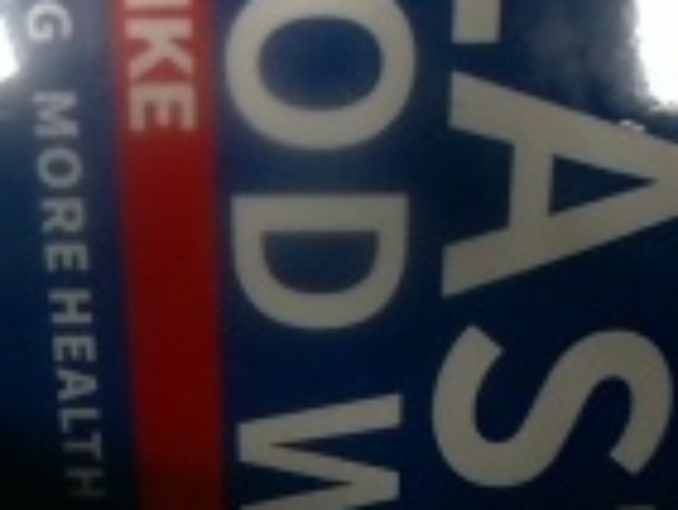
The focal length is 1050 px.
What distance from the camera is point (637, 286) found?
0.183 feet

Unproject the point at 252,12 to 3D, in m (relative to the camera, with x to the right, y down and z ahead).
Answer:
(-0.004, -0.012, 0.049)

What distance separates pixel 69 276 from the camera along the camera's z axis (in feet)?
0.175

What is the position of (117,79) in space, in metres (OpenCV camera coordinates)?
(-0.011, -0.009, 0.050)

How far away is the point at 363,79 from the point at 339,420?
0.019 meters

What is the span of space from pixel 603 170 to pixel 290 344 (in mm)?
18

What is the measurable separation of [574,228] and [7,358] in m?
0.030

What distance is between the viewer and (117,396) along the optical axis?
56 mm

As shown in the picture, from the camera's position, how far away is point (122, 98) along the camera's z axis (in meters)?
0.050

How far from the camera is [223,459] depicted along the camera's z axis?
57mm

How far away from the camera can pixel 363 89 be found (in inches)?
1.99

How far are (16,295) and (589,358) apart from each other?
30 millimetres

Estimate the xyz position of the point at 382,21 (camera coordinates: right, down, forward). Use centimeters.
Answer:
(0.2, -1.1, 4.9)

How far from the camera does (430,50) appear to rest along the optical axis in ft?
0.164

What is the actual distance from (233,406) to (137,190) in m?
0.013

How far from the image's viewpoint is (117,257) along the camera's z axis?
0.174 ft

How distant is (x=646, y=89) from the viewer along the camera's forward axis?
52mm
